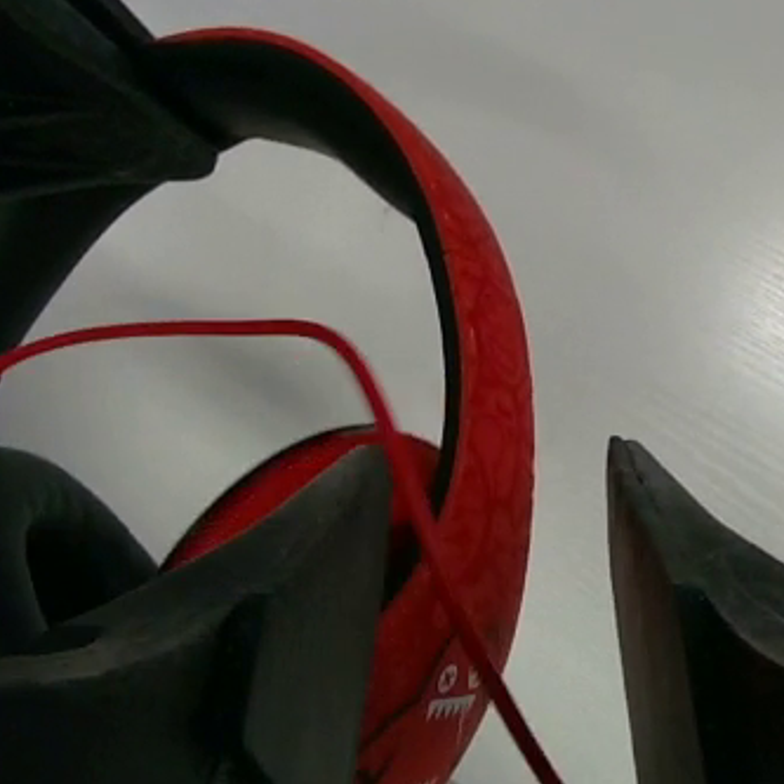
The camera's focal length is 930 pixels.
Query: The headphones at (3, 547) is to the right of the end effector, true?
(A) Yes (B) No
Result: (B)
